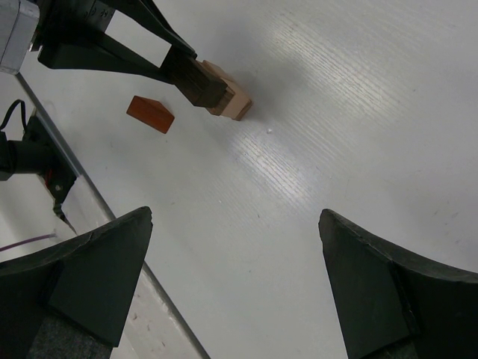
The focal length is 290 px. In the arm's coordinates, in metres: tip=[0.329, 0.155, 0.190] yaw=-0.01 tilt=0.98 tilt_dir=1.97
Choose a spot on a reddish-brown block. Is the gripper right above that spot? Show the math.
Reddish-brown block: at (150, 111)
Where the gripper would land: (330, 194)
Error right in the image ≈ -0.234 m
Error up in the image ≈ 0.106 m
Image right, in the arm's axes = (cos(yaw), sin(yaw)) = (cos(-0.01), sin(-0.01)) = (1.000, -0.010)
Image up, in the arm's axes = (-sin(yaw), cos(yaw)) = (0.010, 1.000)
Move = error right · image right + error up · image up = -0.234 · (1.000, -0.010) + 0.106 · (0.010, 1.000) = (-0.233, 0.108) m
Goal = tip + move = (0.329, 0.155) + (-0.233, 0.108) = (0.096, 0.263) m
Length of the move = √((-0.233)² + 0.108²) = 0.257 m
Lined up (within 0.02 m)? 0.257 ≥ 0.02, so no
